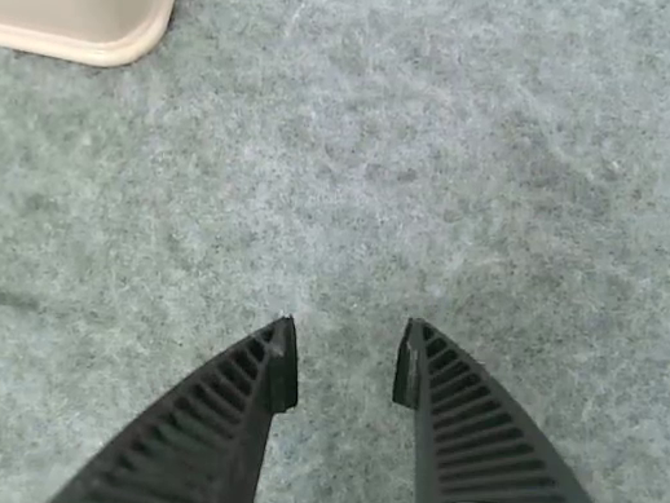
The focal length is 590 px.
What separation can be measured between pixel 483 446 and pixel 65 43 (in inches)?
6.51

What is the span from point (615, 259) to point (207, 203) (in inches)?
4.71

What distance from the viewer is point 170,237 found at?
0.553ft

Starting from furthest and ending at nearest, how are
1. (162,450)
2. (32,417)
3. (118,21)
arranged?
(118,21)
(32,417)
(162,450)

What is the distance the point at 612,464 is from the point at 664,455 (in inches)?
0.57

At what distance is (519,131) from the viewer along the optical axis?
184 millimetres

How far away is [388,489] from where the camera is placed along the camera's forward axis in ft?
0.496

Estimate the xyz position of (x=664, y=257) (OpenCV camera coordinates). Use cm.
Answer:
(9.6, 0.2, 17.3)

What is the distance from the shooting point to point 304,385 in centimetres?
15.8

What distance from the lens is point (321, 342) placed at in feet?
0.530

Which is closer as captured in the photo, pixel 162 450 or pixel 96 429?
pixel 162 450

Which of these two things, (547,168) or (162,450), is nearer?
(162,450)

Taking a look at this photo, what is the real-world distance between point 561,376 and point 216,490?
11.2 cm

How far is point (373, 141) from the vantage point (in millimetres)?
180

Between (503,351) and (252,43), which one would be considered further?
(252,43)

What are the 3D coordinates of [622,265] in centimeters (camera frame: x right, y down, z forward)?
(8.3, 0.4, 17.2)

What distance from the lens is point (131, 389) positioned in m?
0.156

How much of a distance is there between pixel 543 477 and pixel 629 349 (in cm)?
9.6

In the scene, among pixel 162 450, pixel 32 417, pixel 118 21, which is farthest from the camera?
pixel 118 21

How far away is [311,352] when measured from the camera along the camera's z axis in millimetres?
160

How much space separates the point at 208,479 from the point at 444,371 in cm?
4.8

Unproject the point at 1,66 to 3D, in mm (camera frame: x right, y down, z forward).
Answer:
(-104, -58, 182)

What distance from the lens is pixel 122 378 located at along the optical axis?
6.16 inches
